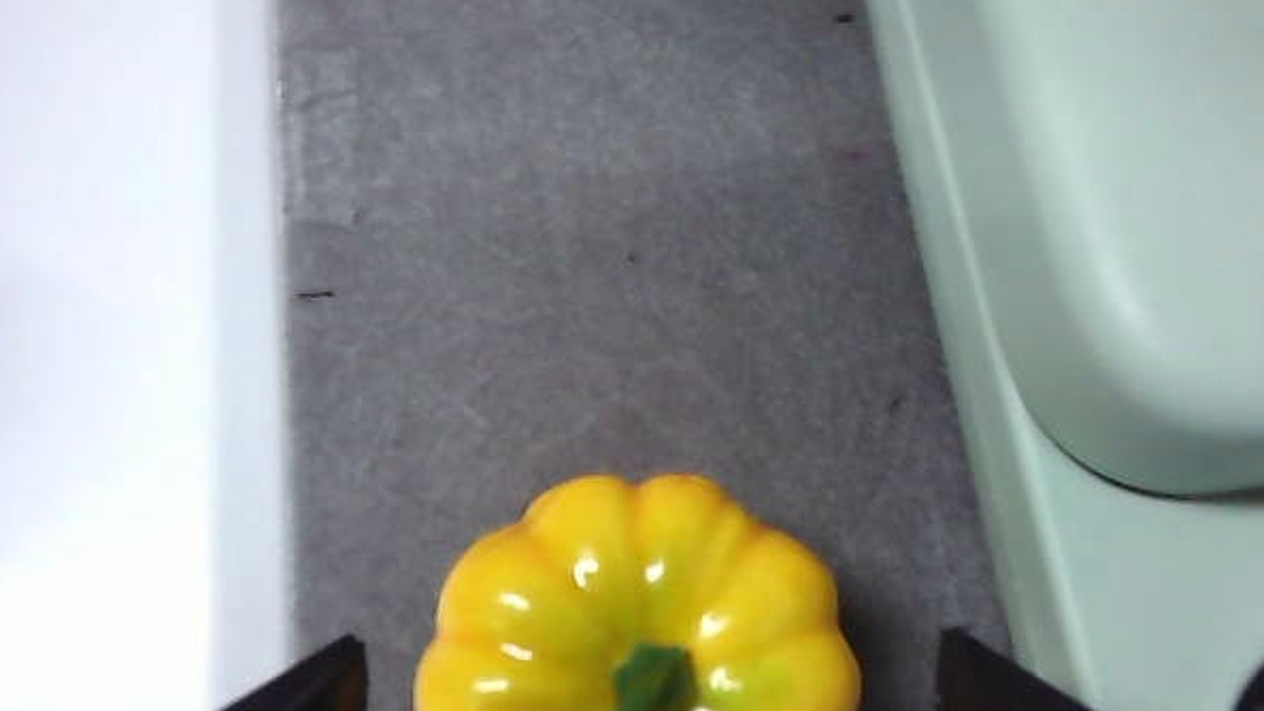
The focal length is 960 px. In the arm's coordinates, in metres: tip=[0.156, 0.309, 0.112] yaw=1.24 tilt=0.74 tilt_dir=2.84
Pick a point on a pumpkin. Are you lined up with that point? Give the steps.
Pumpkin: at (639, 701)
Going straight down, the gripper lands at: (660, 692)
Error right in the picture ≈ -0.004 m
Error up in the picture ≈ -0.001 m
Picture right, in the arm's axes = (cos(yaw), sin(yaw)) = (cos(1.24), sin(1.24)) = (0.325, 0.946)
Picture up, in the arm's axes = (-sin(yaw), cos(yaw)) = (-0.946, 0.325)
Move = error right × picture right + error up × picture up = -0.004 × (0.325, 0.946) + (-0.001) × (-0.946, 0.325) = (0.000, -0.004) m
Goal = tip + move = (0.156, 0.309) + (0.000, -0.004) = (0.156, 0.305) m
Length of the move = √(0.000² + (-0.004)²) = 0.004 m
Lined up (within 0.02 m)? 0.004 < 0.02, so yes
